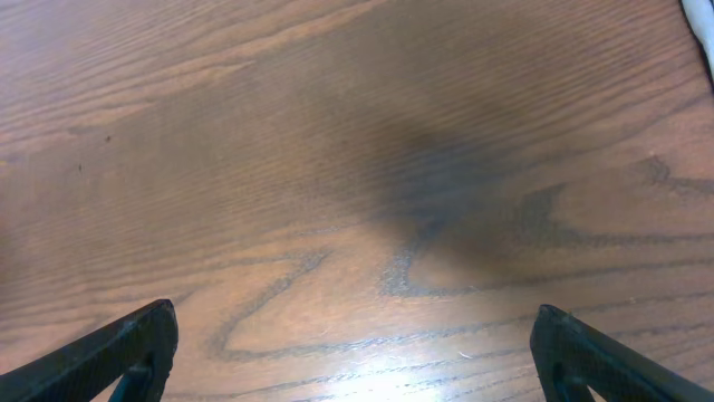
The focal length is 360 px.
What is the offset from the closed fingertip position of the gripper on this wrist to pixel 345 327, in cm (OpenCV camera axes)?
(-0.5, 5.1, 14.7)

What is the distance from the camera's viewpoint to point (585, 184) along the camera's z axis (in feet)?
0.73

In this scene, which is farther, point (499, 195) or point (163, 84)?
point (163, 84)

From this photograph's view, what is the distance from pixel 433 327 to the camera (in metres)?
0.23

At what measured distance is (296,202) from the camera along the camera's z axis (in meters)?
0.27

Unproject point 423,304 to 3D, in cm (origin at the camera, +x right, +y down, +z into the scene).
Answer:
(4.5, 6.7, 23.3)

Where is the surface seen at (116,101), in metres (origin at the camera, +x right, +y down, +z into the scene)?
(-0.229, -0.095, 0.347)

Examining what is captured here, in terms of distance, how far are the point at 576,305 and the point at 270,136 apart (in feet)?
0.79

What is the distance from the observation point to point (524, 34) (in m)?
0.26

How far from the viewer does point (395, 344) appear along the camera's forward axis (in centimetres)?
23.1

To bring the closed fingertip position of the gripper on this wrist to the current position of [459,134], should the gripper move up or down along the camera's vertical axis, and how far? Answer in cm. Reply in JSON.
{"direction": "up", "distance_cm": 8.0}

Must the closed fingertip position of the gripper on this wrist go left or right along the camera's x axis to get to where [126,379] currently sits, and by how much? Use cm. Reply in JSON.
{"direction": "left", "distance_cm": 5.2}

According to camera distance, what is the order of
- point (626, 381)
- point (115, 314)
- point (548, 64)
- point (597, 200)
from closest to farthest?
1. point (626, 381)
2. point (597, 200)
3. point (548, 64)
4. point (115, 314)

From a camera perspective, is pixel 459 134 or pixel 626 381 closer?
pixel 626 381

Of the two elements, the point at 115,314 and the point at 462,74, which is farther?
the point at 115,314

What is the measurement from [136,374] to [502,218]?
21.1 cm

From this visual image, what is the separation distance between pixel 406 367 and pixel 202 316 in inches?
6.09

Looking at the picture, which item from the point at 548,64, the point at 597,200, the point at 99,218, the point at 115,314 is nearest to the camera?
the point at 597,200

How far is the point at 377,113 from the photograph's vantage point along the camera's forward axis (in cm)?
27.3

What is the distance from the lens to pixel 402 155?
0.26 metres

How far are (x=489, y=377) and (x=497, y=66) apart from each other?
0.677ft

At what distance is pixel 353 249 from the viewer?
0.25 meters

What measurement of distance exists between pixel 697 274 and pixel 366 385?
201 mm

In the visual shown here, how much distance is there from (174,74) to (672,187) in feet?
1.28

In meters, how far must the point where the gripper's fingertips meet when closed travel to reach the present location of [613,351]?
0.06

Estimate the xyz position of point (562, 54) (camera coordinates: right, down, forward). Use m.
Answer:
(0.144, -0.100, 0.247)

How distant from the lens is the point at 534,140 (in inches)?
9.39
